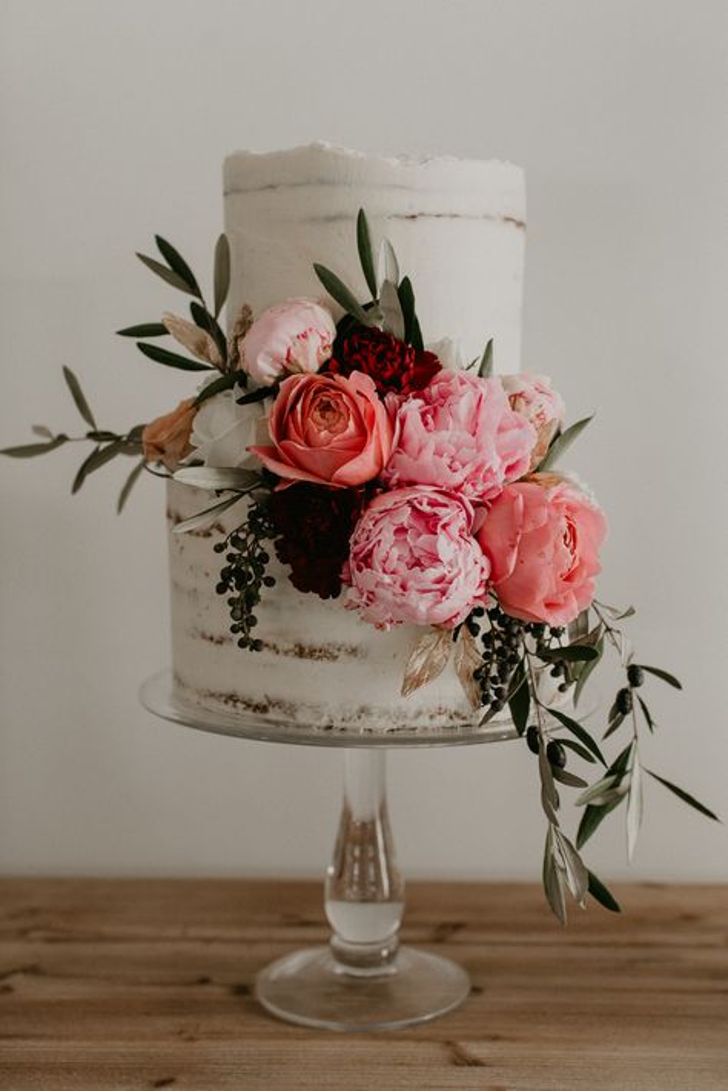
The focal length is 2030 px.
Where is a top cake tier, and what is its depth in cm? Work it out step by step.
Pixel: (403, 209)
Endpoints: (225, 200), (522, 265)
Size in the image = √((522 − 225)² + (265 − 200)²) = 304 px
True size ≈ 15.4 cm
Depth = focal length × true size ÷ size in the image = 2030 × 15.4 ÷ 304 = 102.8 cm
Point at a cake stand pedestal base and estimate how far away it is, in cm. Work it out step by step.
Pixel: (361, 996)
Endpoints: (255, 991), (469, 990)
Size in the image = √((469 − 255)² + (991 − 990)²) = 214 px
True size ≈ 11.8 cm
Depth = focal length × true size ÷ size in the image = 2030 × 11.8 ÷ 214 = 111.9 cm
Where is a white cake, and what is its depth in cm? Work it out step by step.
Pixel: (453, 301)
Endpoints: (283, 721), (398, 159)
Size in the image = √((398 − 283)² + (721 − 159)²) = 574 px
True size ≈ 29.0 cm
Depth = focal length × true size ÷ size in the image = 2030 × 29.0 ÷ 574 = 102.6 cm
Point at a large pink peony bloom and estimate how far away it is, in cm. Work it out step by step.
Pixel: (459, 437)
Endpoints: (395, 432), (535, 441)
Size in the image = √((535 − 395)² + (441 − 432)²) = 140 px
True size ≈ 6.7 cm
Depth = focal length × true size ÷ size in the image = 2030 × 6.7 ÷ 140 = 97.2 cm
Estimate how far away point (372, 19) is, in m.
1.297
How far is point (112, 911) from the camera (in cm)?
126.4
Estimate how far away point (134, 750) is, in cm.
135.7
